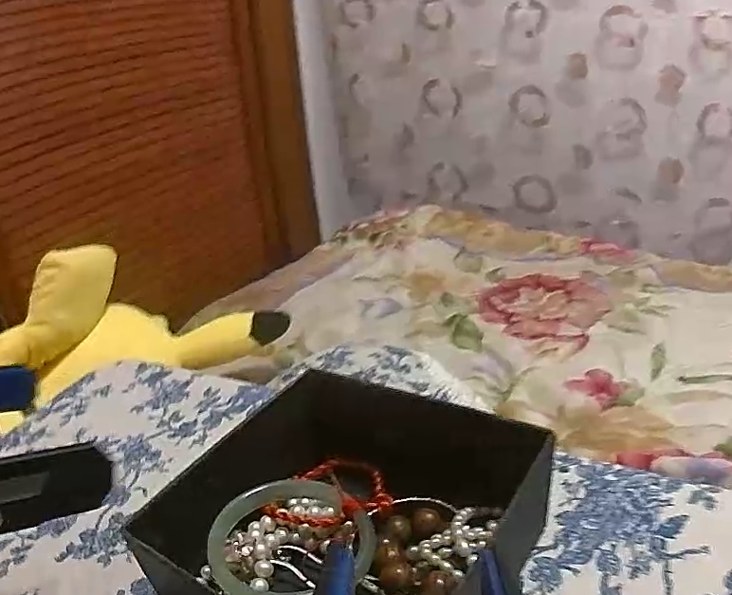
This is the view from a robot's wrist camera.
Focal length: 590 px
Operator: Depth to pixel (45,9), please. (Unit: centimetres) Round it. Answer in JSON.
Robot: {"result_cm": 80}
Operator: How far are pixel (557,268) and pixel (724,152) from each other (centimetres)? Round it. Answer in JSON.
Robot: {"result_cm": 97}
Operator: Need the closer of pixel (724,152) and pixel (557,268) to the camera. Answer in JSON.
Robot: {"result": "pixel (557,268)"}
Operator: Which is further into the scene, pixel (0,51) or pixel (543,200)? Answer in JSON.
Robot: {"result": "pixel (543,200)"}
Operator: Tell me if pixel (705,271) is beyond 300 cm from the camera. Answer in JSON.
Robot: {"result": false}
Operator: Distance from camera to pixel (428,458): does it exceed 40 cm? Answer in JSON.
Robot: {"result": false}
